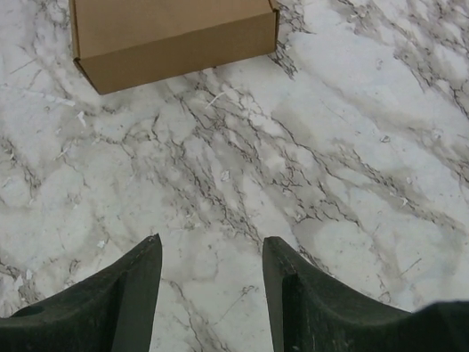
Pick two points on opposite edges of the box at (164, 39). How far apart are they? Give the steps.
Physical span ≈ 18.4 cm
Opposite edges: (73, 39), (276, 39)
Apparent span = 276 - 73 = 203 px
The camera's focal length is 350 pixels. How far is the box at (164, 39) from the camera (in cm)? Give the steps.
Depth = focal length × physical span / apparent span = 350 × 18.4 / 203 = 31.7 cm
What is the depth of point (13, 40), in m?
0.383
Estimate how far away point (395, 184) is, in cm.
29.5
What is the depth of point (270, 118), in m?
0.324
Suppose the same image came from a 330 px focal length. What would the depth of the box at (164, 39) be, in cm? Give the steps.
Depth = focal length × physical span / apparent span = 330 × 18.4 / 203 = 29.9 cm
